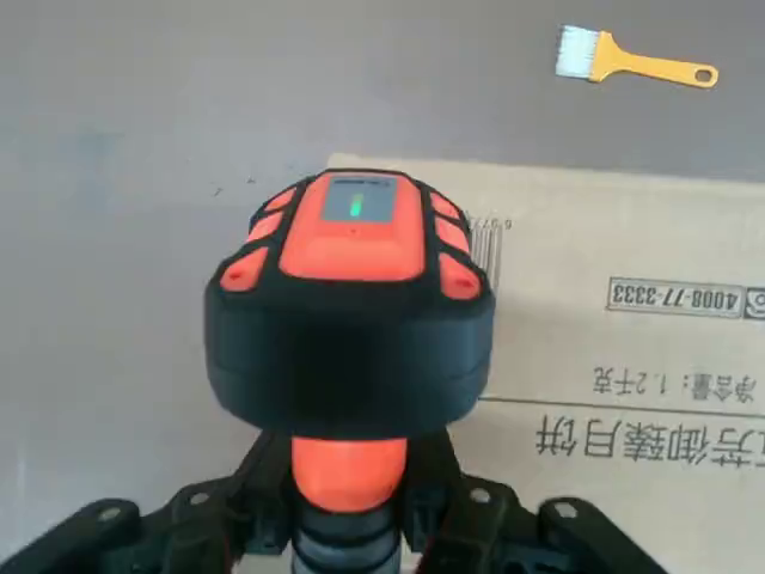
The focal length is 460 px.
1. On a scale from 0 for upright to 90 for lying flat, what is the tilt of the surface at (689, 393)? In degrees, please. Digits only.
89
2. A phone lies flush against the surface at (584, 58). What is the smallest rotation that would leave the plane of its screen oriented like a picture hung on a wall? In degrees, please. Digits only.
89
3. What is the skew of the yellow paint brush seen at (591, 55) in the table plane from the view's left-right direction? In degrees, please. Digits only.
11
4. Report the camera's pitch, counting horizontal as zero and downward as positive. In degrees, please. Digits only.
84
